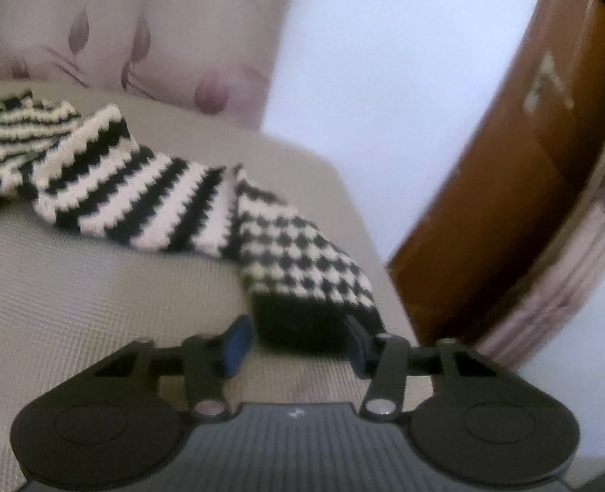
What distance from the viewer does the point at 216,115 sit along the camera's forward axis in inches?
15.73

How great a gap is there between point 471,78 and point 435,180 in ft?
0.697

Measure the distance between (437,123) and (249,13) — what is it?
0.353 meters

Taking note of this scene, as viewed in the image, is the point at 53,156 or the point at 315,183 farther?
the point at 315,183

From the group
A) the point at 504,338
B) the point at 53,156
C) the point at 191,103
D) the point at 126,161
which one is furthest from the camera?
the point at 504,338

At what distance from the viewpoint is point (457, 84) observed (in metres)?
0.389

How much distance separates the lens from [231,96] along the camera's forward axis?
384 millimetres

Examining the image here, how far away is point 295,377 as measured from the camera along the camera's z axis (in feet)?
0.461

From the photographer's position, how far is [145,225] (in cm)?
16.6

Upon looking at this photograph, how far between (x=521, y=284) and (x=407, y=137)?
22.14 inches

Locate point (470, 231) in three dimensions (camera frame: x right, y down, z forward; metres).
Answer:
(0.372, -0.033, 0.566)

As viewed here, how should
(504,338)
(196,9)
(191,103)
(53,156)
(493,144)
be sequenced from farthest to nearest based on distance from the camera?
1. (504,338)
2. (493,144)
3. (191,103)
4. (196,9)
5. (53,156)

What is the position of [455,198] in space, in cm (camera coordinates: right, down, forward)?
(30.8, -9.6, 51.9)

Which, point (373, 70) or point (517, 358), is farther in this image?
point (517, 358)

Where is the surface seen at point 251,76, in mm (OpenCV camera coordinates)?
(-73, -251, 370)

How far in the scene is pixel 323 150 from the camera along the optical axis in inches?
18.32

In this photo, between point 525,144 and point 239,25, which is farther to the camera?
point 525,144

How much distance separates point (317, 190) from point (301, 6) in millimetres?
282

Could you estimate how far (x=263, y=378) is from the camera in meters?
0.132

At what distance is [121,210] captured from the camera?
0.167 metres

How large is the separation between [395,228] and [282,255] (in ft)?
1.384

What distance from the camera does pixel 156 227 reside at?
16.9 cm

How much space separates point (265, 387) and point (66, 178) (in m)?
0.199
